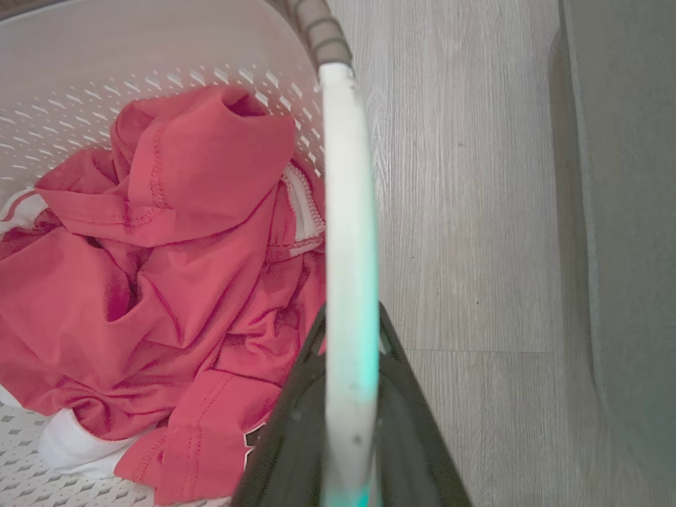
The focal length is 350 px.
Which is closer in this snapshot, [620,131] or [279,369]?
[279,369]

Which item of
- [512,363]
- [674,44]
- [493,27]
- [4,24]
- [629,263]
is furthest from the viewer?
[493,27]

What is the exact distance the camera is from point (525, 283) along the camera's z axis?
424mm

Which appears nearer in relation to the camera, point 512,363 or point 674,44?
point 674,44

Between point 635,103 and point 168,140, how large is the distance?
10.99 inches

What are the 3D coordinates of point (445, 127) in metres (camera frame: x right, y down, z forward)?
(0.150, -0.176, 0.480)

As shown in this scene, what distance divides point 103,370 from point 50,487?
73 millimetres

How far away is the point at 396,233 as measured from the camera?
18.35 inches

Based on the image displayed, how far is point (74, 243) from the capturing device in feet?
0.66

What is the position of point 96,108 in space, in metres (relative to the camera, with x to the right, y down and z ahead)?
(-0.133, -0.079, 0.191)

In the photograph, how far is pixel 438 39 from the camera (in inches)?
19.93

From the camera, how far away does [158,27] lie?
5.72 inches

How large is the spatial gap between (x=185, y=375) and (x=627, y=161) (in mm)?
310

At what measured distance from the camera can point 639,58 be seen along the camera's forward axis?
0.21 m

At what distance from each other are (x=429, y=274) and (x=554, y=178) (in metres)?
0.20

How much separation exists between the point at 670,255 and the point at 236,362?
0.26 meters

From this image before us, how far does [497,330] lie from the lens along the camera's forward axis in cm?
42.0

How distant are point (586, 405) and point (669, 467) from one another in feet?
0.68

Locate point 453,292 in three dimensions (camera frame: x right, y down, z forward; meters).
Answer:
(0.146, 0.050, 0.438)

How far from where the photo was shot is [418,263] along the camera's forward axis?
45.2 cm

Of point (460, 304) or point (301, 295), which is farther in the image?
point (460, 304)

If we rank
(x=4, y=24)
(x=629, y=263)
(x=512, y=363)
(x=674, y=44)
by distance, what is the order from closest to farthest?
(x=4, y=24)
(x=674, y=44)
(x=629, y=263)
(x=512, y=363)

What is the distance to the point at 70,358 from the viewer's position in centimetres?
19.0
